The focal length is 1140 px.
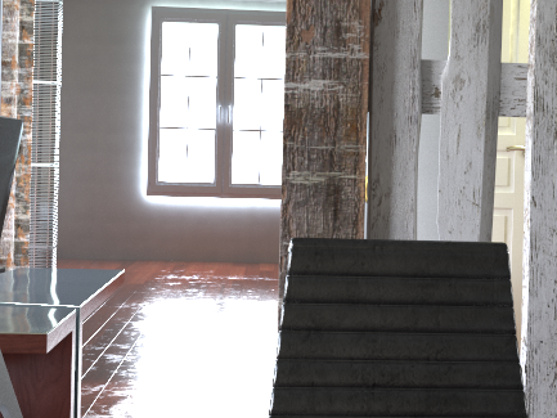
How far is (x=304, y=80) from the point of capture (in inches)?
94.7

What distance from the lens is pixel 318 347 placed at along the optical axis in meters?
2.11

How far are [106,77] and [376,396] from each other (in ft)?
34.1

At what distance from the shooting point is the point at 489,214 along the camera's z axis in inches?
97.6

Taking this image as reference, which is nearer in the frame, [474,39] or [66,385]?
[474,39]

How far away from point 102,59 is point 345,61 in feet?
32.8

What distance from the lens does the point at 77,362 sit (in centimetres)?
382

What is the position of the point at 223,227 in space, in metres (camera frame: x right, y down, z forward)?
(-0.58, 0.19, 12.22)

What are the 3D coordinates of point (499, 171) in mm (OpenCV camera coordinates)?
(1169, -197, 5949)

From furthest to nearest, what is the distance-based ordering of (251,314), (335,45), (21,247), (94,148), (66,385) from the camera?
(94,148), (251,314), (21,247), (66,385), (335,45)

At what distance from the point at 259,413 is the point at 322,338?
3.16 meters

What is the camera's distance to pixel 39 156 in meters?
5.58

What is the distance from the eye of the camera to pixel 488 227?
2478 millimetres

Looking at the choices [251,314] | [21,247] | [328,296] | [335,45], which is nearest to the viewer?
[328,296]

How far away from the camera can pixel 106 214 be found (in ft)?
40.0

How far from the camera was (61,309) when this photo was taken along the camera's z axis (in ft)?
12.2

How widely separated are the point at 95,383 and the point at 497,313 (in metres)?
3.96

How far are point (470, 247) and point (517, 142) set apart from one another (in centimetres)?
393

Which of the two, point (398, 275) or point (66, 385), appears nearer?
point (398, 275)

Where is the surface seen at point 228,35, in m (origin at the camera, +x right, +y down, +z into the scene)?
(-0.52, -1.82, 11.99)

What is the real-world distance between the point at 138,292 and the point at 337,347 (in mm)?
7482

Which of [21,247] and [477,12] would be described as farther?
[21,247]

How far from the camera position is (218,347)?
6906mm
